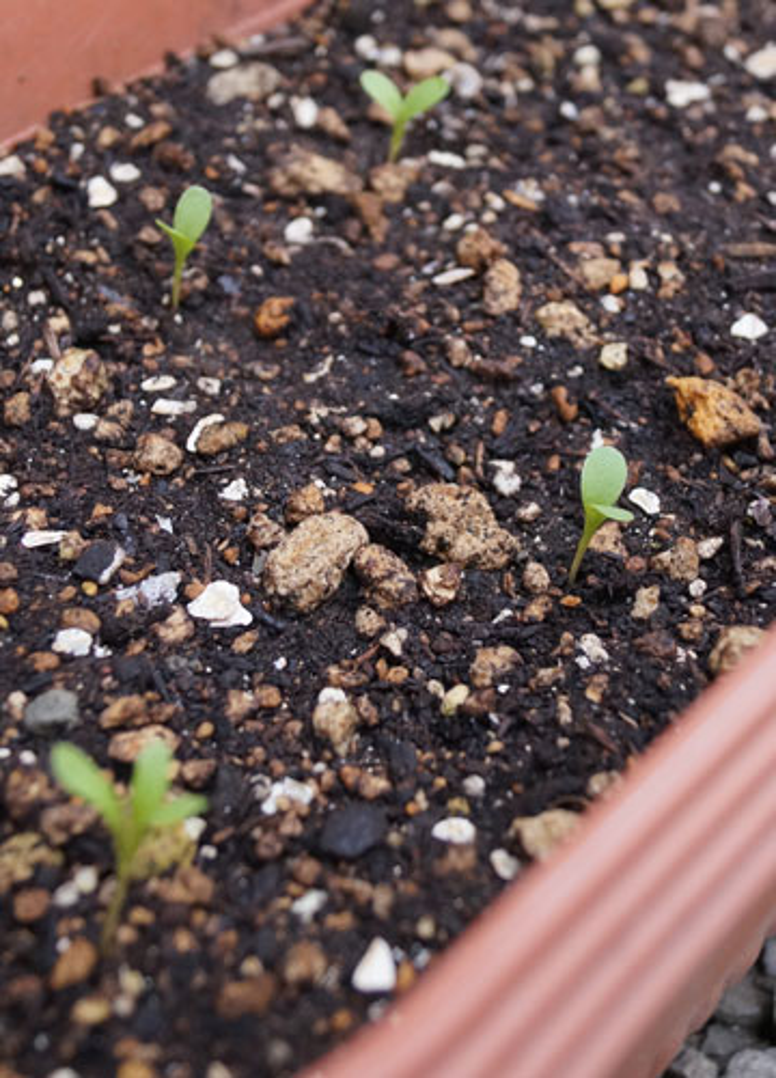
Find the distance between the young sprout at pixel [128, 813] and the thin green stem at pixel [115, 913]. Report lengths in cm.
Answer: A straight line from the young sprout at pixel [128, 813] to the thin green stem at pixel [115, 913] would be 1.6 centimeters long.
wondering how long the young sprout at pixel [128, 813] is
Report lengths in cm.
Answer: The real-world length of the young sprout at pixel [128, 813] comes to approximately 2.4 centimeters.
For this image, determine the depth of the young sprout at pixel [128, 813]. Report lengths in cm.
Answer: The z-distance from the camera to the young sprout at pixel [128, 813] is 22.9 centimeters.
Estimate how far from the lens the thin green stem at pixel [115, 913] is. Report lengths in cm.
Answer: The distance from the camera to the thin green stem at pixel [115, 913] is 21.7 centimeters.
